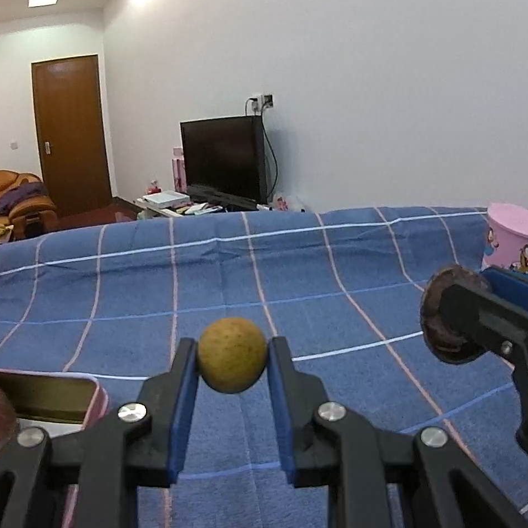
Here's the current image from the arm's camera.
Prompt: Does the small yellow-green fruit seen at (231, 344) have a width larger than 0.4 in? Return a boolean.
Response: True

Prompt: Should the pink cup go left or right if it is to be horizontally centred in this photo?
Response: left

Prompt: Is the pink cup positioned nearer to the camera than the small yellow-green fruit seen at (231, 344), or farther away from it? Answer with closer or farther.
Response: farther

Prompt: Which direction, right or left, gets the pink cup over to the small yellow-green fruit seen at (231, 344)?
Response: left

Prompt: Picture-wise, does getting the pink cup to the small yellow-green fruit seen at (231, 344) require moving it down or up?
Response: down

